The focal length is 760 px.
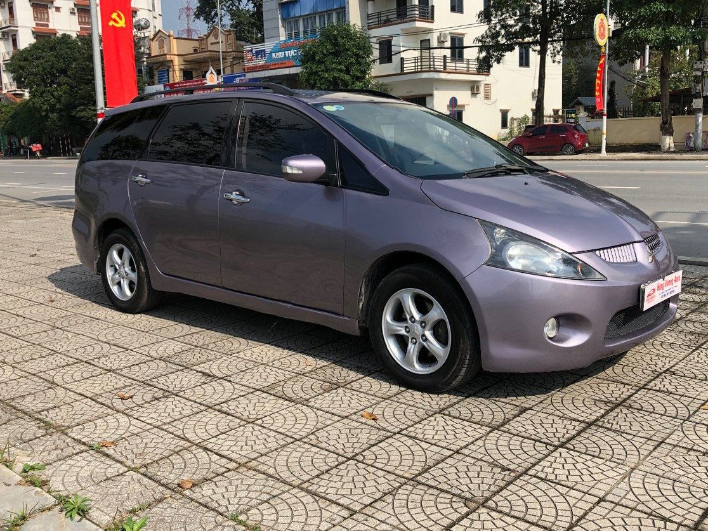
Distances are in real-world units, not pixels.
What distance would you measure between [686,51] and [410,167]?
52243mm

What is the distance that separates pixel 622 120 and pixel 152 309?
33.4 m

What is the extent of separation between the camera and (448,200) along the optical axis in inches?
166

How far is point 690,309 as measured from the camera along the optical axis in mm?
5826

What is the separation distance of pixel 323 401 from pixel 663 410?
5.96 feet

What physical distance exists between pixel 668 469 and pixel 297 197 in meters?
2.67

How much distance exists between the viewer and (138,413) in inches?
163

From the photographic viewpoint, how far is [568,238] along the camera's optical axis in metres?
3.99

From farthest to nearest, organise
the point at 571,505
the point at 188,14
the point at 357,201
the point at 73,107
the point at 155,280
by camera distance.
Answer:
the point at 188,14, the point at 73,107, the point at 155,280, the point at 357,201, the point at 571,505

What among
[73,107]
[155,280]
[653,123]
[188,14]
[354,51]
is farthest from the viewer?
[188,14]

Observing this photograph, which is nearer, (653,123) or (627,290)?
(627,290)

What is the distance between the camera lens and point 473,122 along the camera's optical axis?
51202 mm

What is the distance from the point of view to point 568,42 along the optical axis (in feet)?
128

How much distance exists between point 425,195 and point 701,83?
2991 centimetres

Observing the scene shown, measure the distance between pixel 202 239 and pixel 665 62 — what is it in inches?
1164

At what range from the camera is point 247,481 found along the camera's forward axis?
10.8 ft

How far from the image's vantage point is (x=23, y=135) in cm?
6855

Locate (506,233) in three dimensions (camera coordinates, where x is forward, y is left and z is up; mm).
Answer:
(3982, -805, 167)

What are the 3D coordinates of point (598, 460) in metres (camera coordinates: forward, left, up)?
(3.40, -1.10, -0.88)

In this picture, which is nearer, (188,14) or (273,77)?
(273,77)

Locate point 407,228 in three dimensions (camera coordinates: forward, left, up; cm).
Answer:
(424, -30, 21)

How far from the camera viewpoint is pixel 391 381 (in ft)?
14.9

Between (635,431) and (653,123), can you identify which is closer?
(635,431)
